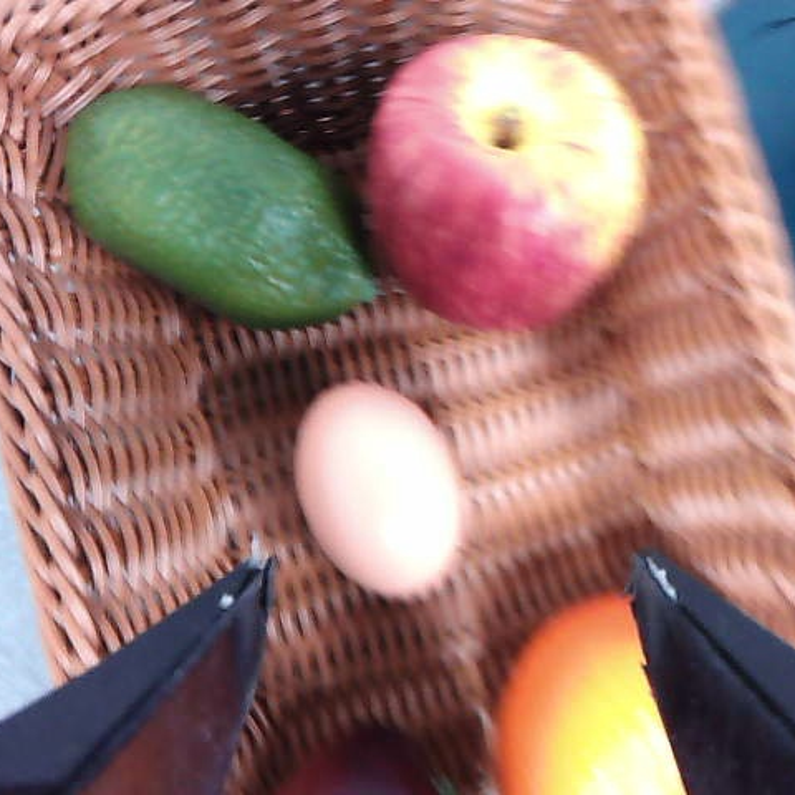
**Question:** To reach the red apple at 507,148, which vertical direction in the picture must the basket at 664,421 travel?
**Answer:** up

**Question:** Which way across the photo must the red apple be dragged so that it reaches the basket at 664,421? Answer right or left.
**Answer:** right

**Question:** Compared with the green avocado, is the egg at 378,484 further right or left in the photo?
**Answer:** right

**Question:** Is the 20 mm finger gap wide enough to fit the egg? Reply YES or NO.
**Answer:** NO

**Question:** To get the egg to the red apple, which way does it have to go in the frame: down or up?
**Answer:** up

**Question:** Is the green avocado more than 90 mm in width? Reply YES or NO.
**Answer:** NO

